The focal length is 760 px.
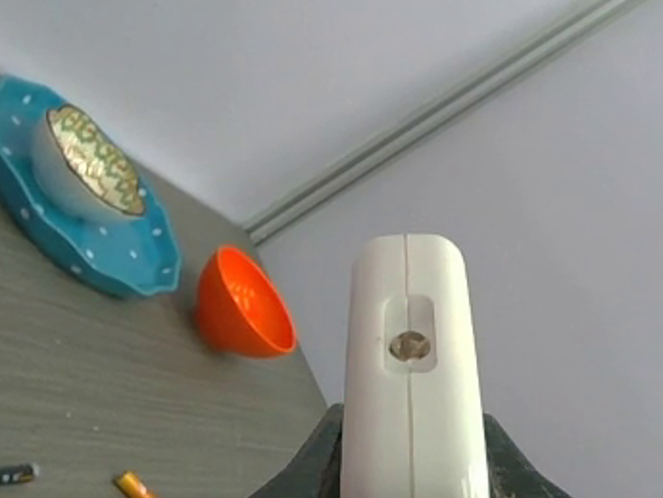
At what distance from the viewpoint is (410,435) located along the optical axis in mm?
83

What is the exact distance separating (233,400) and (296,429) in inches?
4.39

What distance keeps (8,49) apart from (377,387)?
0.681m

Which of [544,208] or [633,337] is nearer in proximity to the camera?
[633,337]

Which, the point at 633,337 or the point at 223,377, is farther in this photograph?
the point at 633,337

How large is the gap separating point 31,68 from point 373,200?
43.0 centimetres

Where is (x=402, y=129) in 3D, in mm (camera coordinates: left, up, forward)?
(-93, 150, 983)

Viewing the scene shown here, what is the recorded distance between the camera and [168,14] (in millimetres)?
726

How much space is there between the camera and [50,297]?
526 mm

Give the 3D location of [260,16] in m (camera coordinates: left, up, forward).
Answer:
(0.065, 0.221, 0.769)

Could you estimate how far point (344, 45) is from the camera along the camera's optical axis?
84.4cm

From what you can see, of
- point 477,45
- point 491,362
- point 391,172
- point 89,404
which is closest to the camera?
point 89,404

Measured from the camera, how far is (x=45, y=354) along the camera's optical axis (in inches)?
18.98

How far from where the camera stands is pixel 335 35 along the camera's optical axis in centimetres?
82.9

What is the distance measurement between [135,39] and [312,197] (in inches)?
13.34

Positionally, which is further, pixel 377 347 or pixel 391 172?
pixel 391 172

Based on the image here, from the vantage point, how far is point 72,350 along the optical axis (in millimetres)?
510

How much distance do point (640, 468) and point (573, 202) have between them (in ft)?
1.049

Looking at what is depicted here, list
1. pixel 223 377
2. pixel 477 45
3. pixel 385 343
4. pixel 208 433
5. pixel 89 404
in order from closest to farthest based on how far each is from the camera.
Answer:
1. pixel 385 343
2. pixel 89 404
3. pixel 208 433
4. pixel 223 377
5. pixel 477 45

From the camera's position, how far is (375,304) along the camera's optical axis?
101 mm

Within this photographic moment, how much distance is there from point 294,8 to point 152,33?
0.139 metres

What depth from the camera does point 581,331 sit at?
826 mm

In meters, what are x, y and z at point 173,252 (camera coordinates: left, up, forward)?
(0.135, -0.005, 0.683)
